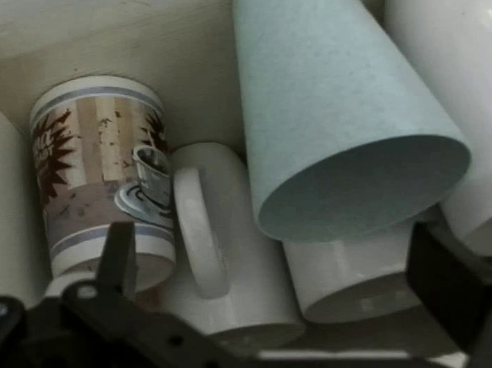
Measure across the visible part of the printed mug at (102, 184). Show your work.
Real size ≈ 7.5 cm
Edge pixels: (38, 191), (170, 178)
Apparent size = √((170 − 38)² + (191 − 178)²) = 133 px
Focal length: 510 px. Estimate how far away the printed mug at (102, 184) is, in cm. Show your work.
Distance from the camera = focal length × real size ÷ apparent size = 510 × 7.5 ÷ 133 = 28.8 cm
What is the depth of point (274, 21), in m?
0.23
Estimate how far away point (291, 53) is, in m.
0.21
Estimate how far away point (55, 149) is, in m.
0.29
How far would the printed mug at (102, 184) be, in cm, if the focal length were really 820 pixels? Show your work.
Distance from the camera = focal length × real size ÷ apparent size = 820 × 7.5 ÷ 133 = 46.2 cm
